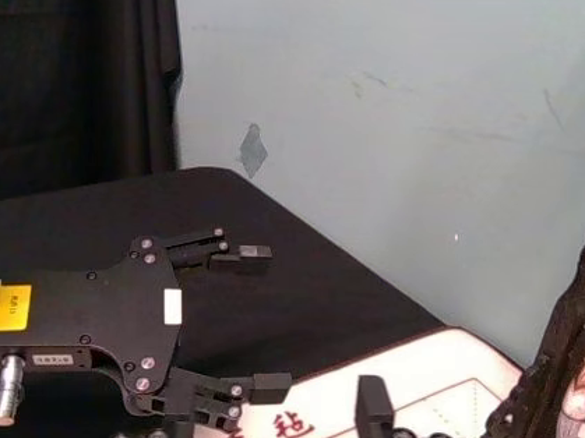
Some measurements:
Find the depth of the spot at (405, 148).
19.6 in
Find the depth of the spot at (487, 430).
11.8 in
Find the depth of the spot at (80, 53).
31.3 in
Find the depth of the spot at (145, 288).
10.5 in
Find the depth of the spot at (394, 166).
20.3 in
Find the depth of the spot at (360, 149).
21.5 in
How far is the spot at (24, 69) from where the picture was taken?
29.5 in
how far apart the spot at (405, 148) and the spot at (24, 69)
22.1 in
